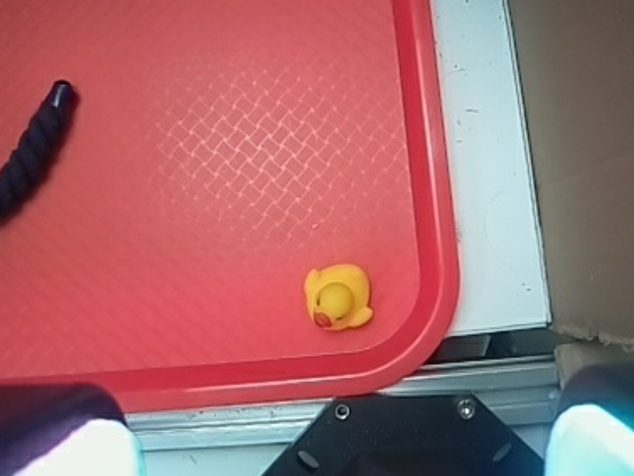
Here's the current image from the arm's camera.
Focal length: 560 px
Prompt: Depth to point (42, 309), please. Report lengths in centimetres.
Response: About 29.0 centimetres.

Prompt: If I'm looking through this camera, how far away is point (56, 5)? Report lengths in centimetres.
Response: 29.9 centimetres, roughly.

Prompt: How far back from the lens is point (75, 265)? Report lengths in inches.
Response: It's 11.4 inches away.

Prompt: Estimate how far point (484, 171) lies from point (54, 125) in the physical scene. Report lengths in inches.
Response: Close to 8.9 inches.

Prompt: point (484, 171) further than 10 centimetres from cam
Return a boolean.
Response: true

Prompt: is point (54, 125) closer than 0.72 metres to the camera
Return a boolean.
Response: true

